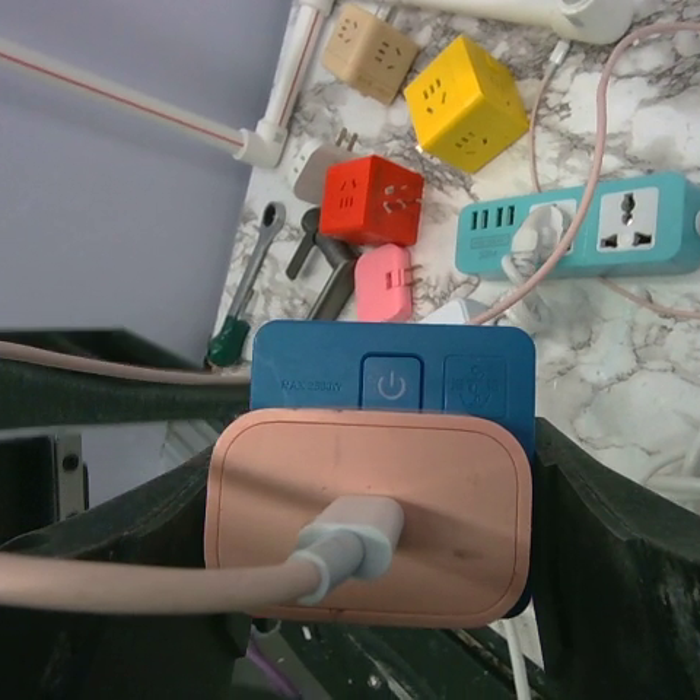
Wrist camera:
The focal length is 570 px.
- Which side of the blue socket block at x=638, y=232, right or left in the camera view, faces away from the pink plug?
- Right
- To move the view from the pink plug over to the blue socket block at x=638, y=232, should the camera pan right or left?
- Right
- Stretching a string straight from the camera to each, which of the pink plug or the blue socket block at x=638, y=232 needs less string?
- The blue socket block
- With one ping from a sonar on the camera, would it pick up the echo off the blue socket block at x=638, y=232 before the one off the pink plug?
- Yes
